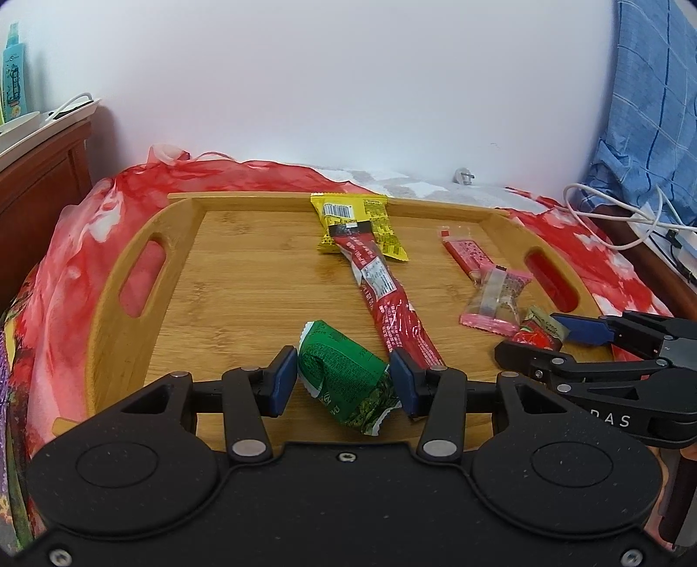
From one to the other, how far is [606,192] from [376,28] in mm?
542

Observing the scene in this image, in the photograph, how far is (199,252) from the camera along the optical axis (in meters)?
0.252

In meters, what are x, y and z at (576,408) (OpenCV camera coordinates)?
(0.062, 0.036, 0.065)

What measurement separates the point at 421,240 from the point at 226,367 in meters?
0.208

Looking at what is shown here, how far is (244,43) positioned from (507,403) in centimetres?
51.8

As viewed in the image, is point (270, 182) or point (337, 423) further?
point (270, 182)

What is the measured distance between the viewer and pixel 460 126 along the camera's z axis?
19.54 inches

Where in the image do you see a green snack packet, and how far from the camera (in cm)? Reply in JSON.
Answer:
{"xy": [344, 375], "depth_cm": 13.5}

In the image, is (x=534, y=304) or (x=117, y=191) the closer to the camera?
(x=534, y=304)

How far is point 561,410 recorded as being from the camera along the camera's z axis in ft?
0.225

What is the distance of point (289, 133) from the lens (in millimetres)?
480

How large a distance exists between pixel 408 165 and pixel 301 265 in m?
0.368

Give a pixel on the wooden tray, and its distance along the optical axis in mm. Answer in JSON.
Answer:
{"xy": [131, 244], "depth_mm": 198}

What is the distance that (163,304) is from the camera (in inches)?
7.87

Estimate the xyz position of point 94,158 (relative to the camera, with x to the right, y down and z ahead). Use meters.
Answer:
(-0.461, -0.212, 0.434)

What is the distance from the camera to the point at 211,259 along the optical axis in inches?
9.69

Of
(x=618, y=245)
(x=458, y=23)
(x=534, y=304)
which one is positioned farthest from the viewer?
(x=618, y=245)

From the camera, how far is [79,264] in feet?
0.772

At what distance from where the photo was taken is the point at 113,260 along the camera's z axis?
246mm
